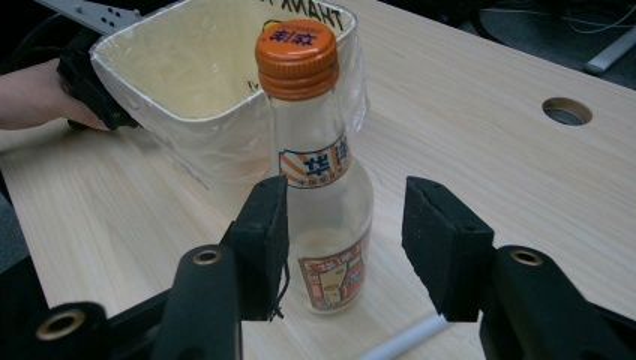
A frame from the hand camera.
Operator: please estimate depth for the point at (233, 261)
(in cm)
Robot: 6.7 cm.
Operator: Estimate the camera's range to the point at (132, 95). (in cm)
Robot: 20.8 cm.
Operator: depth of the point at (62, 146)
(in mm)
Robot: 398 mm.
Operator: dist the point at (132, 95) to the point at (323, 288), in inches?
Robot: 6.8 in.
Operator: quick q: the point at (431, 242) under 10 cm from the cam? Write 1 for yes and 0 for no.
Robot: 1
